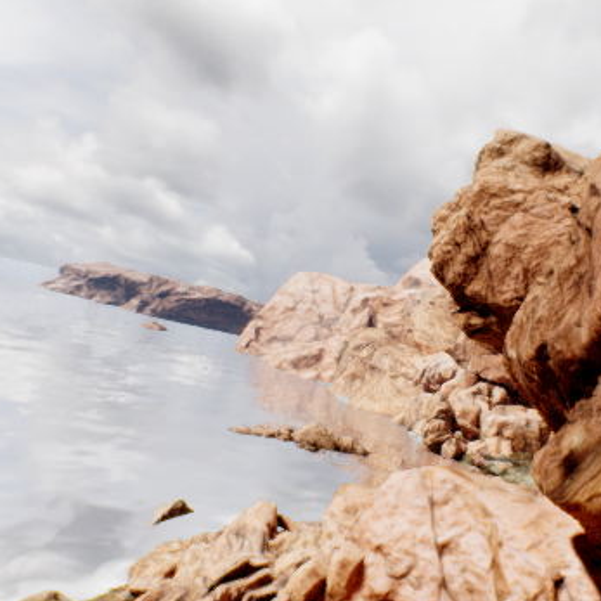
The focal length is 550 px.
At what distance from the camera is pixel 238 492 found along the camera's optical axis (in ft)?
154

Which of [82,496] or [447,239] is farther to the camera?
[447,239]

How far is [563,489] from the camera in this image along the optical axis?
1520 centimetres

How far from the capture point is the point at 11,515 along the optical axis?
3582 centimetres

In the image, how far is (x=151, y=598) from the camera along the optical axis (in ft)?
84.2

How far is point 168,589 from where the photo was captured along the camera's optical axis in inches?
1012

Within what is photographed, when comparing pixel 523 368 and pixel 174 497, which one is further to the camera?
pixel 174 497

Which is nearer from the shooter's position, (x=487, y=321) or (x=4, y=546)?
(x=4, y=546)

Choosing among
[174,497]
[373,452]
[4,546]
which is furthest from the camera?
[373,452]

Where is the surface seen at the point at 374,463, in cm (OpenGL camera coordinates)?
(933, -1978, -6576)

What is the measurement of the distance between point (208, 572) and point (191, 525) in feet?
51.4

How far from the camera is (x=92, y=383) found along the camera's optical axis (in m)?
77.6

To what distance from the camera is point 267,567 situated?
24684mm

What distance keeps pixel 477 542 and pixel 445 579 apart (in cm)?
192

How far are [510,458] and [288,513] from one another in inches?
1716

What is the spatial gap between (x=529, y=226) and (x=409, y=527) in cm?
3342

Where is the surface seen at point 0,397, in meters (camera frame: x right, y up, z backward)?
(-30.86, -10.35, -61.79)

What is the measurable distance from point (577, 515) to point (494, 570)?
5781 mm

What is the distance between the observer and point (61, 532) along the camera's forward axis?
114ft

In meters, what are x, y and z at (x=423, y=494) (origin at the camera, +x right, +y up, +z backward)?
(5.28, -8.21, -22.67)

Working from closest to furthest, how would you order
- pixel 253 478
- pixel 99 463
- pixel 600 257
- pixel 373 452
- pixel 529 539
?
pixel 600 257, pixel 529 539, pixel 99 463, pixel 253 478, pixel 373 452

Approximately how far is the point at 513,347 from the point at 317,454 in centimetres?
4674

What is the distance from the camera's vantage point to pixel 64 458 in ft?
155
